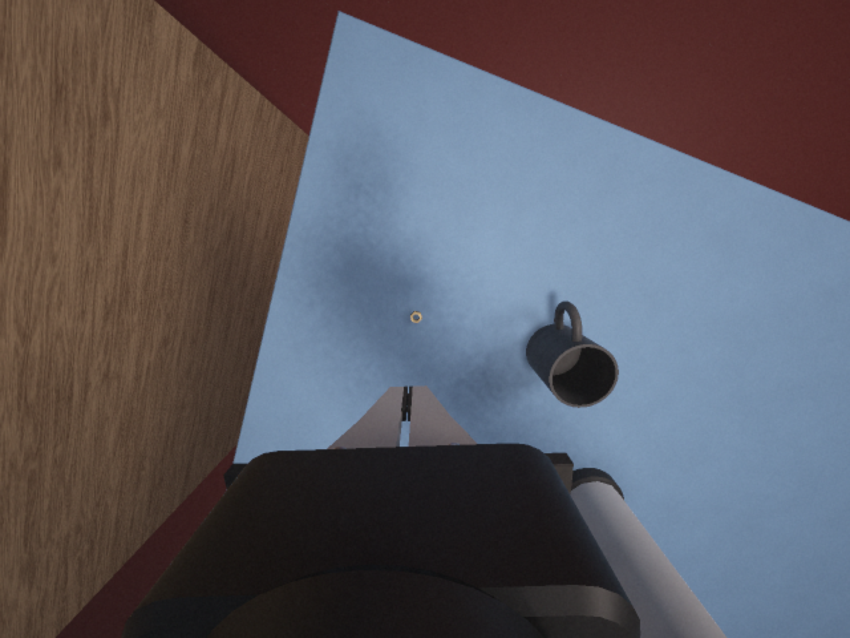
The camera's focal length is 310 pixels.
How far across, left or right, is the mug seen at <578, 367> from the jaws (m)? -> right 0.198 meters
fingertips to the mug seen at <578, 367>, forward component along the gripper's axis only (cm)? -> 20.9 centimeters
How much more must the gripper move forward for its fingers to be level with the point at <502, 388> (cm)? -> 22.3 centimeters
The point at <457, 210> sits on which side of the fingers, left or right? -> right
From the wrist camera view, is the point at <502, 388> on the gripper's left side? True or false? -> false
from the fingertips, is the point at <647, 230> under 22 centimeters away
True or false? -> false
